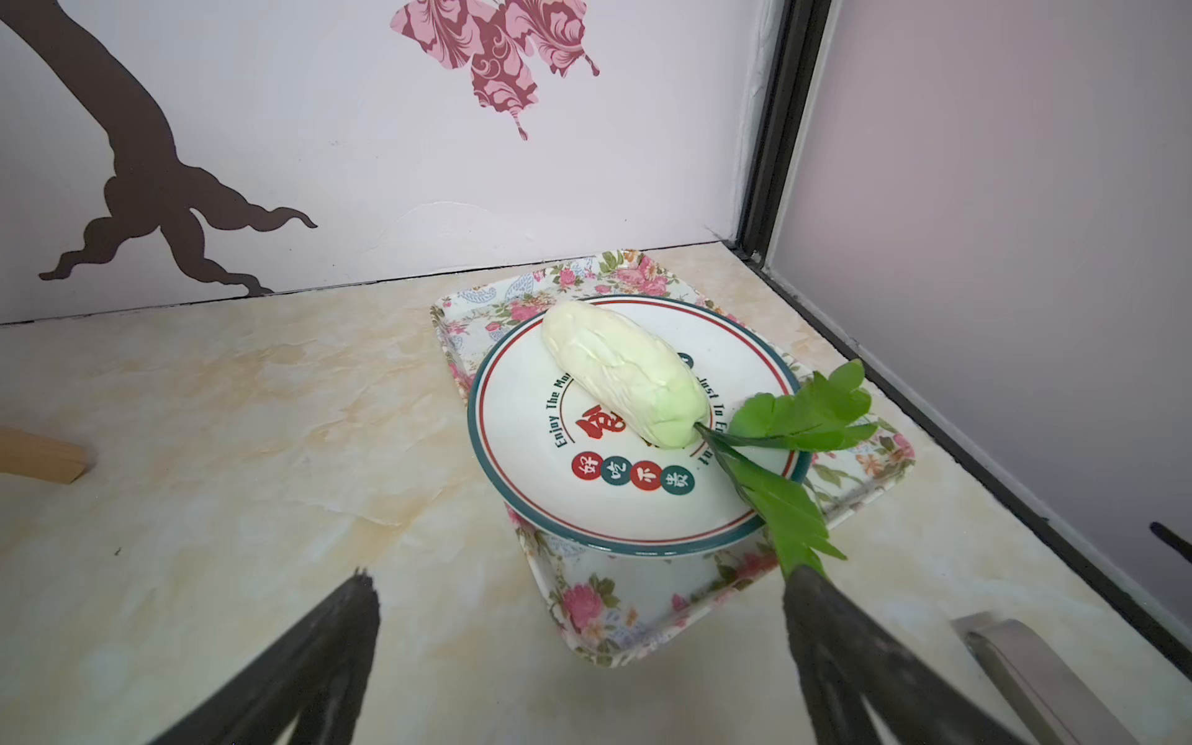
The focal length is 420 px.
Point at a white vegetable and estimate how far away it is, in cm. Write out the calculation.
Position in the image: (618, 361)
Opposite edges: (600, 402), (654, 336)
Span in the image = √((654 − 600)² + (402 − 336)²) = 85 px
True span ≈ 5.0 cm
Depth = focal length × true span / span in the image = 420 × 5.0 / 85 = 24.7 cm
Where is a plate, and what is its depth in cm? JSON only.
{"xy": [626, 498], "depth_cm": 22.7}
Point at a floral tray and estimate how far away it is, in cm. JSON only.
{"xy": [623, 603], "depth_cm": 18.8}
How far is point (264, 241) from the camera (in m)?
0.44
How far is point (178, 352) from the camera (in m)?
0.35
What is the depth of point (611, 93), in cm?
43.8
